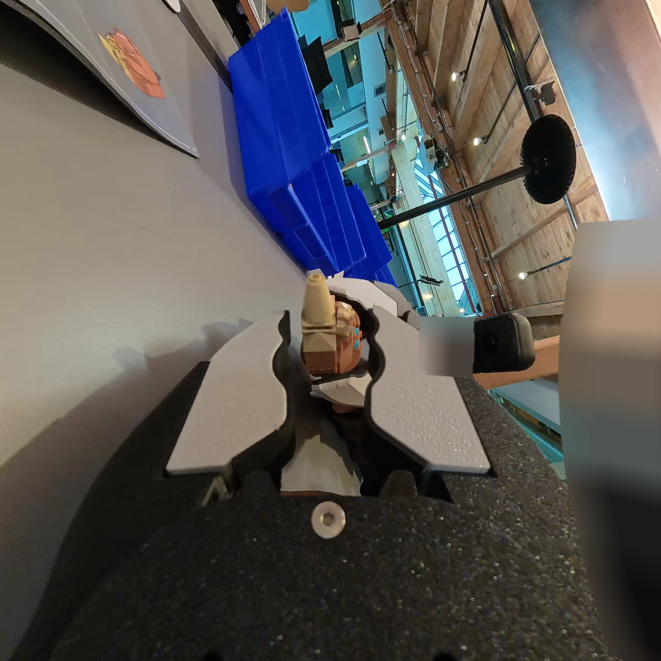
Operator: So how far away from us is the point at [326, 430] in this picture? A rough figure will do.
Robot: Maybe 13 inches.
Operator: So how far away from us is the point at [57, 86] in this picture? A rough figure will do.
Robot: Maybe 5 inches.
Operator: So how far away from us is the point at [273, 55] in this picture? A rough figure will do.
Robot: Maybe 14 inches.
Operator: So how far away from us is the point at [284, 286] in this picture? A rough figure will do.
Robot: Maybe 14 inches.
